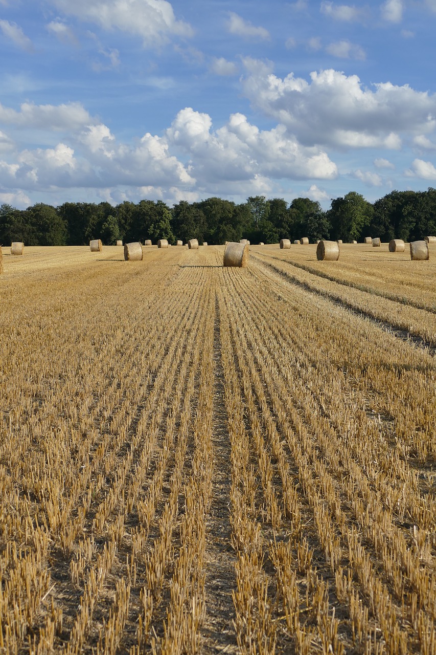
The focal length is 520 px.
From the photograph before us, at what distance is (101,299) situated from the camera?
16.9 meters

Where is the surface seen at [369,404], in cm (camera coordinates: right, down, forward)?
(197, 100, 682)

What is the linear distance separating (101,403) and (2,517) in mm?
2862

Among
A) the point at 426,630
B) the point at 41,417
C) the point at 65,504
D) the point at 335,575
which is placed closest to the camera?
the point at 426,630

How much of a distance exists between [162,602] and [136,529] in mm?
812

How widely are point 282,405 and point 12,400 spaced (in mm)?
3583

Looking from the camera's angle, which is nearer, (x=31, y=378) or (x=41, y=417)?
(x=41, y=417)

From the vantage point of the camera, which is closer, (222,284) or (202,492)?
(202,492)

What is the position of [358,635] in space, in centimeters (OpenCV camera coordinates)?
(78, 172, 292)

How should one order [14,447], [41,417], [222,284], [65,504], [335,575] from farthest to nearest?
[222,284] > [41,417] > [14,447] > [65,504] > [335,575]

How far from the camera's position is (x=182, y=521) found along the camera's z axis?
4.02 meters

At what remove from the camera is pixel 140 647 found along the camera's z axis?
2842mm

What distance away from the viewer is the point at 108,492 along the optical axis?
15.0 ft

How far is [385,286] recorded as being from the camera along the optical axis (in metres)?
19.7

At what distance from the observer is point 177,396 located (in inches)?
283

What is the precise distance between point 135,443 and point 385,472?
254cm

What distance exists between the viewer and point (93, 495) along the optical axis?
177 inches

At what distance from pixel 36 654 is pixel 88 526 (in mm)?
1255

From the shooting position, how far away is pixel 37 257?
1693 inches

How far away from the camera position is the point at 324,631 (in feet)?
9.47

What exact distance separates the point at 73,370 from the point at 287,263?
84.0 ft

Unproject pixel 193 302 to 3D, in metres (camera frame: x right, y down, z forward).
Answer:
(-0.77, -0.78, 16.45)
